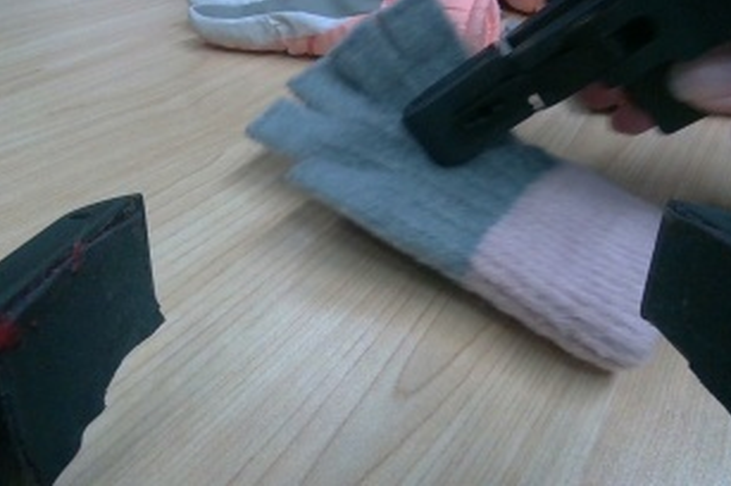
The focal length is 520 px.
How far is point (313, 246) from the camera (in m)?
0.185
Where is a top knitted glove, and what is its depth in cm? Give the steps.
Pixel: (515, 220)
Opposite edges: (327, 55), (645, 356)
Apparent size = sqrt((645 - 327)^2 + (356 - 55)^2) = 438 px
Physical size: about 15.0 cm
Distance = focal length * physical size / apparent size = 520 * 15.0 / 438 = 17.8 cm
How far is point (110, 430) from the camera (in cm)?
13.0
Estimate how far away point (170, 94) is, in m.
0.278
